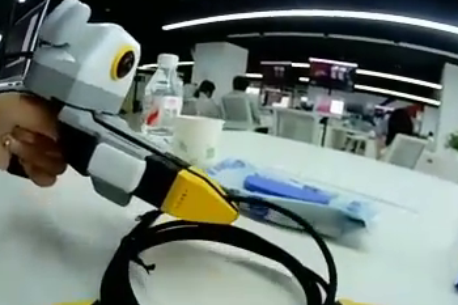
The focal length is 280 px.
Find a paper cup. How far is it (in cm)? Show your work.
Position in the image: (196, 134)
Endpoints: (172, 136), (218, 144)
Size in pixels = √((218 − 172)² + (144 − 136)²) = 47 px
True size ≈ 6.5 cm
Distance from the camera = focal length × true size / size in pixels = 280 × 6.5 / 47 = 38.7 cm
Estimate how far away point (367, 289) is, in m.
0.167
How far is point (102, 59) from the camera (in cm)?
16.4
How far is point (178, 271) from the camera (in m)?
0.178
